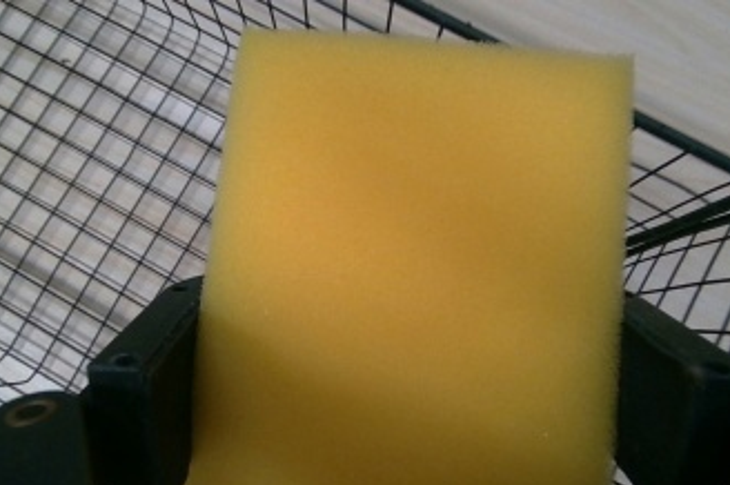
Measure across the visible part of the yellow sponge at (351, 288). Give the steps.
Real size ≈ 5.9 cm
Edges: (208, 279), (618, 307)
Size in the image = √((618 − 208)² + (307 − 279)²) = 411 px
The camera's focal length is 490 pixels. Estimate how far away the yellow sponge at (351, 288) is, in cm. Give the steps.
Depth = focal length × real size ÷ size in the image = 490 × 5.9 ÷ 411 = 7.0 cm
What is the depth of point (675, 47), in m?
0.19
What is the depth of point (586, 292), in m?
0.07
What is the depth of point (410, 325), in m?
0.07
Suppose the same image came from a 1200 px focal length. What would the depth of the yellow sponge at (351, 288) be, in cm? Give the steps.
Depth = focal length × real size ÷ size in the image = 1200 × 5.9 ÷ 411 = 17.2 cm
